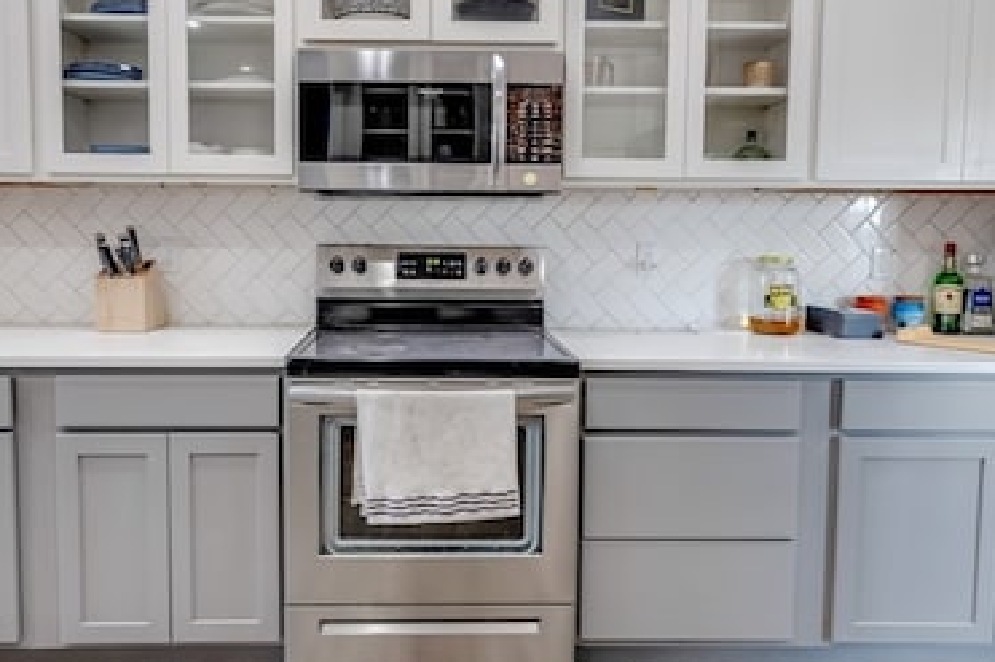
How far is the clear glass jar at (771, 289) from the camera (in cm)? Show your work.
Endpoints: (774, 254), (774, 335)
Physical span ≈ 27.4 cm
Span in the image = 335 - 254 = 81 px
Focal length ≈ 810 px
Distance = focal length × physical span / span in the image = 810 × 27.4 / 81 = 274.0 cm
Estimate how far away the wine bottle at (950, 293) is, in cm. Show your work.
Endpoints: (953, 241), (944, 335)
Physical span ≈ 31.5 cm
Span in the image = √((953 - 944)² + (335 - 241)²) = 94 px
Distance = focal length × physical span / span in the image = 810 × 31.5 / 94 = 271.4 cm
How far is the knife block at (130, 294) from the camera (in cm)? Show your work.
Endpoints: (93, 298), (166, 298)
Physical span ≈ 23.5 cm
Span in the image = 166 - 93 = 73 px
Distance = focal length × physical span / span in the image = 810 × 23.5 / 73 = 260.8 cm
